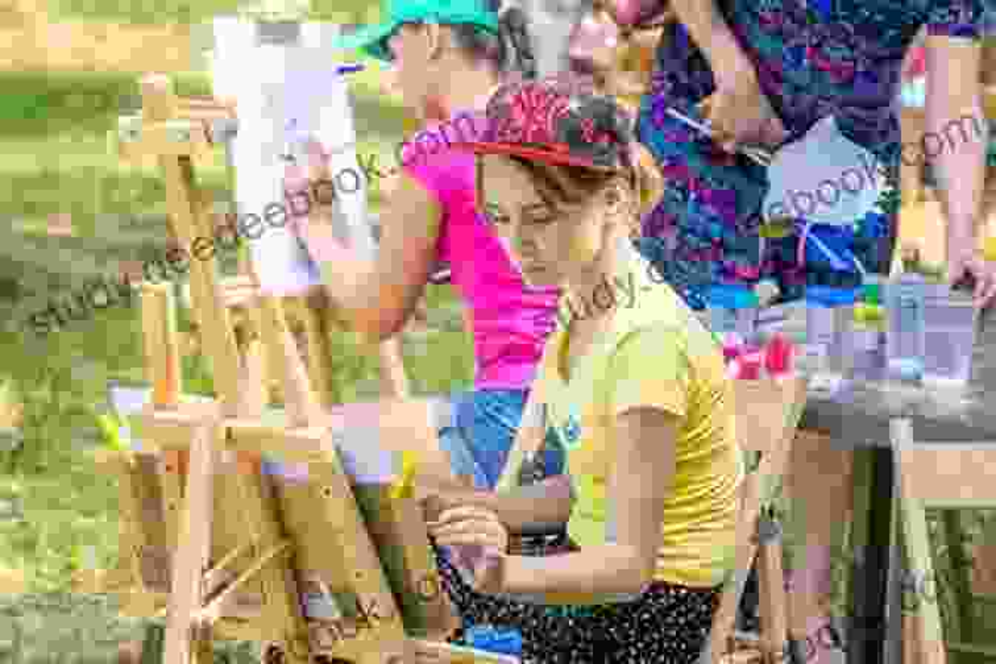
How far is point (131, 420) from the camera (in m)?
5.661
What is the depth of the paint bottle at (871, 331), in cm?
656.8
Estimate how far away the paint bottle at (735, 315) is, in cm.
675.1
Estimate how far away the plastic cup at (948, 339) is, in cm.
644.1
